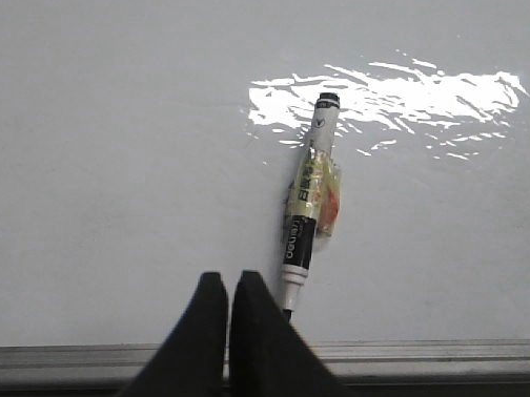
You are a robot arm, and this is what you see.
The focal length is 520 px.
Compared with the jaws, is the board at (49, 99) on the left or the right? left
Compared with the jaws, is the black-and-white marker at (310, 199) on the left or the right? right
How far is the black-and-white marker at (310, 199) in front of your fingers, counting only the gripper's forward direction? 16.7 centimeters
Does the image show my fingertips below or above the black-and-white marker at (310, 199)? below
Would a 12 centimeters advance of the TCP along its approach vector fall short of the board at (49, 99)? yes
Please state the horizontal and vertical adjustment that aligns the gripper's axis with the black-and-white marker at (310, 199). right by 4.8 centimeters and down by 5.0 centimeters
